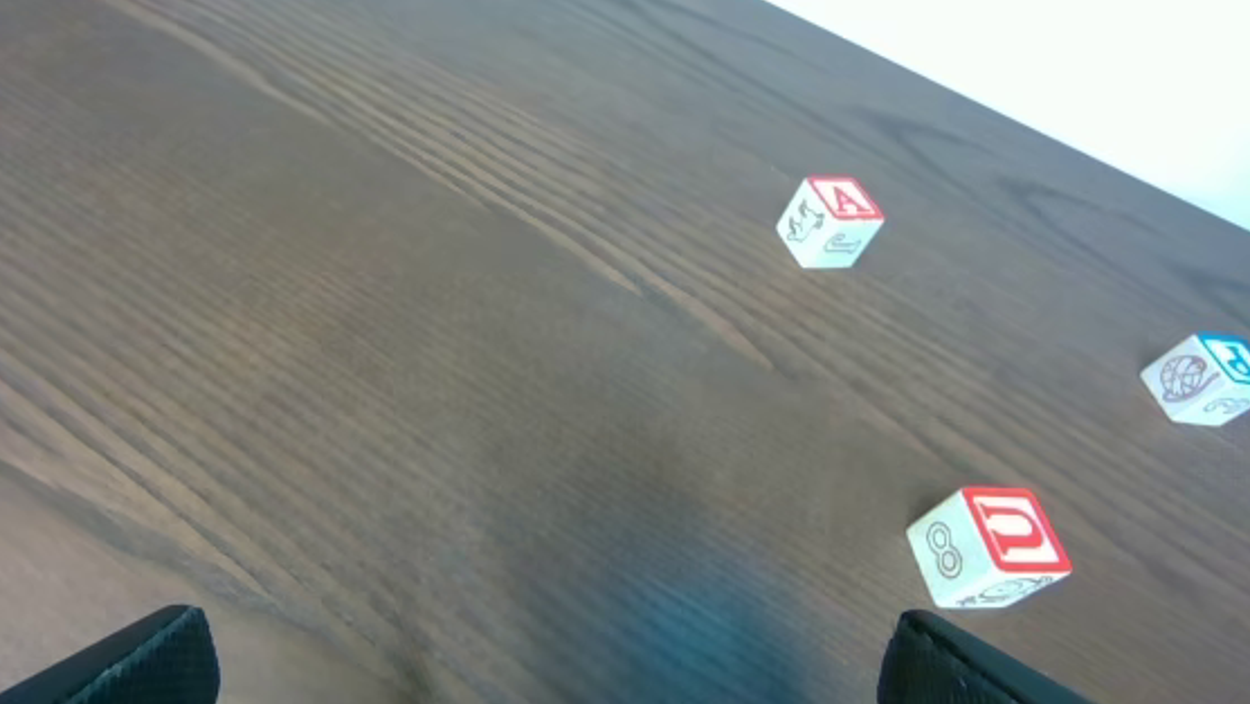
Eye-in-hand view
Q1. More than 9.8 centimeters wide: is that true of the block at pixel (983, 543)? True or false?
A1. False

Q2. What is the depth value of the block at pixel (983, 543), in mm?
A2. 231

